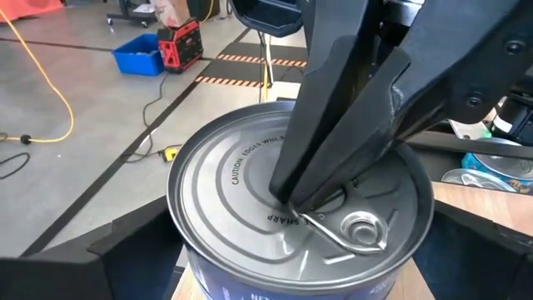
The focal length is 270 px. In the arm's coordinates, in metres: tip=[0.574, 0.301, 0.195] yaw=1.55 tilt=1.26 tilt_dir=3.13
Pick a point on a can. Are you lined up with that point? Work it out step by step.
Can: pixel (301, 225)
Spot straight below the gripper: (293, 199)
Error right in the picture ≈ 0.000 m
Error up in the picture ≈ -0.023 m
Picture right, in the arm's axes = (cos(yaw), sin(yaw)) = (cos(1.55), sin(1.55)) = (0.021, 1.000)
Picture up, in the arm's axes = (-sin(yaw), cos(yaw)) = (-1.000, 0.021)
Move = error right × picture right + error up × picture up = 0.000 × (0.021, 1.000) + (-0.023) × (-1.000, 0.021) = (0.023, 0.000) m
Goal = tip + move = (0.574, 0.301) + (0.023, 0.000) = (0.597, 0.301) m
Length of the move = √(0.023² + 0.000²) = 0.023 m
Lined up (within 0.02 m)? 0.023 ≥ 0.02, so no
